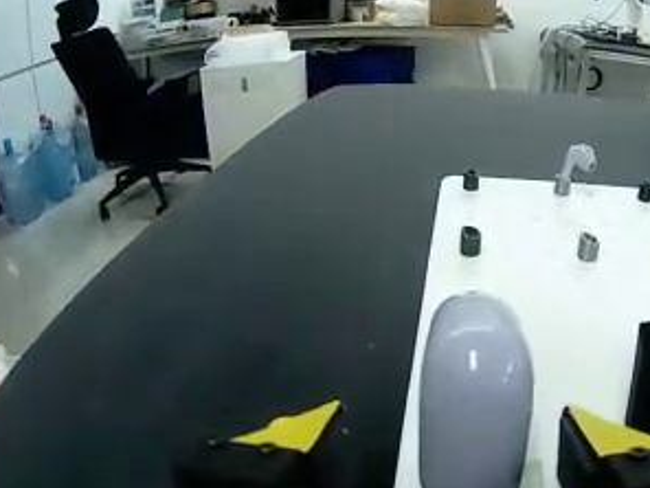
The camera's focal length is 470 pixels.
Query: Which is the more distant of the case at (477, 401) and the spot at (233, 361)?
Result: The spot at (233, 361)
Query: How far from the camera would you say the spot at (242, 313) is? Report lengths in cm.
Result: About 21.6 centimeters
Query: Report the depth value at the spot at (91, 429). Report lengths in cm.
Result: About 16.0 centimeters
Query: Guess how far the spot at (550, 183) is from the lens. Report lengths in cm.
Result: About 28.7 centimeters
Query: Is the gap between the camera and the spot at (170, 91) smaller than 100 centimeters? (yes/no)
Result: No
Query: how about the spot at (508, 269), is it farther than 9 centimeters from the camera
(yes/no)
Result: Yes
